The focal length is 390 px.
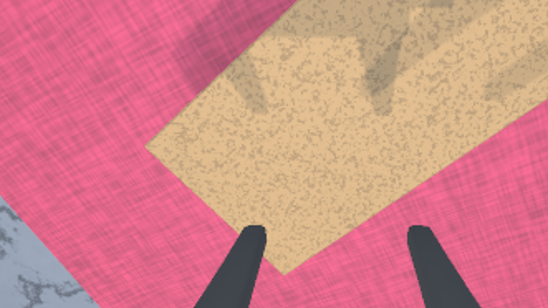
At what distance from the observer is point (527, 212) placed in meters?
0.217

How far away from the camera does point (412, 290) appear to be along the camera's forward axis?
0.835ft

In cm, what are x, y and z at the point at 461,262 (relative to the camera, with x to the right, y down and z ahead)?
(12.3, 7.2, 23.9)

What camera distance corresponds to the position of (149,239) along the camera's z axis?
275 mm

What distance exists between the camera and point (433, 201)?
0.226m

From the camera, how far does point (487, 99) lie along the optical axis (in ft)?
0.437

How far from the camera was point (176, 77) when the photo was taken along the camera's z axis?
22.5cm

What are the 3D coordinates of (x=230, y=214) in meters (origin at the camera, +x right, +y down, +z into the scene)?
(-0.018, 0.027, 0.173)

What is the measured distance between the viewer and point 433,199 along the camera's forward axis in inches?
8.88

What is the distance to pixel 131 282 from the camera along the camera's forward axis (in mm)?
293

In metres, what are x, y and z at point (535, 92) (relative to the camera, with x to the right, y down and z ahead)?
(0.095, -0.023, 0.129)

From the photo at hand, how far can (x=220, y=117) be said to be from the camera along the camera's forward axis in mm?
156
